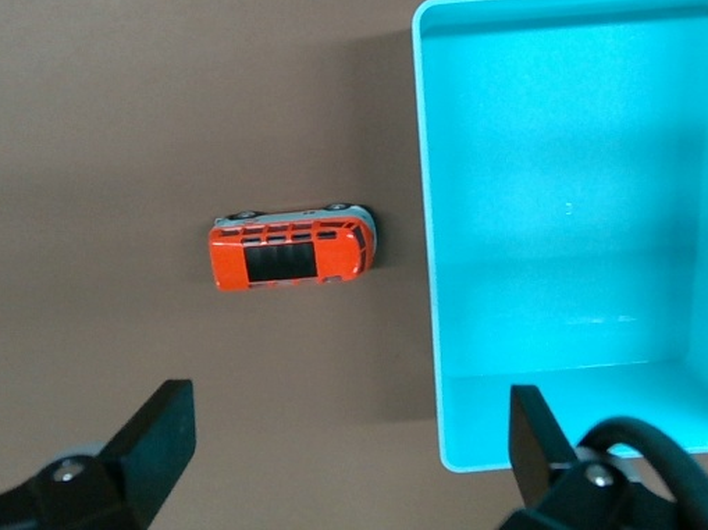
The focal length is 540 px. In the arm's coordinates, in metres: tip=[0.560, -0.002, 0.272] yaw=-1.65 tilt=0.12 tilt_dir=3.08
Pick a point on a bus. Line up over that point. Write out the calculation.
Bus: pixel (292, 253)
Where the gripper would land: (373, 191)
Gap right in the picture ≈ -0.059 m
Gap up in the picture ≈ -0.033 m
Picture right, in the arm's axes = (cos(yaw), sin(yaw)) = (cos(-1.65), sin(-1.65)) = (-0.079, -0.997)
Picture up, in the arm's axes = (-sin(yaw), cos(yaw)) = (0.997, -0.079)
Move = gap right * picture right + gap up * picture up = -0.059 * (-0.079, -0.997) + (-0.033) * (0.997, -0.079) = (-0.028, 0.061) m
New position = tip + move = (0.560, -0.002) + (-0.028, 0.061) = (0.532, 0.059) m
Distance to move = sqrt((-0.028)^2 + 0.061^2) = 0.067 m
Lined up before moving (within 0.02 m)? 0.067 >= 0.02, so no
